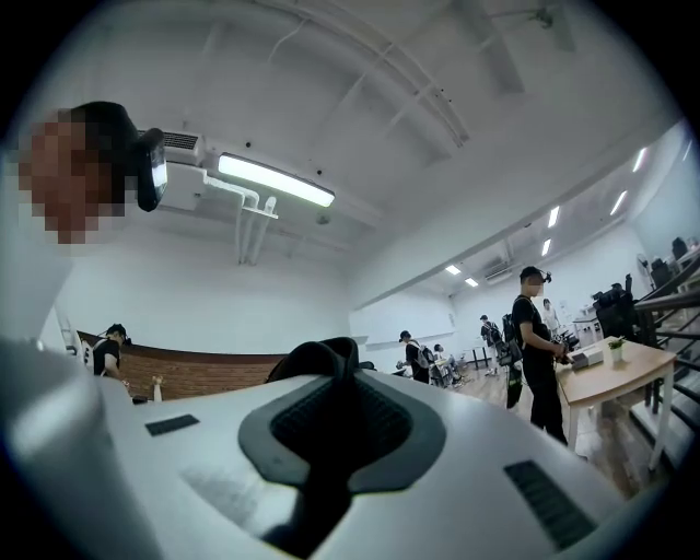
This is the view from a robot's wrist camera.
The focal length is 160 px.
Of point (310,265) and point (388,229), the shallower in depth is point (388,229).
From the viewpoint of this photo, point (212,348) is 1.7 m away.
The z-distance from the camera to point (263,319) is 2.3 m.
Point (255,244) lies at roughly 2.0 m from the camera.
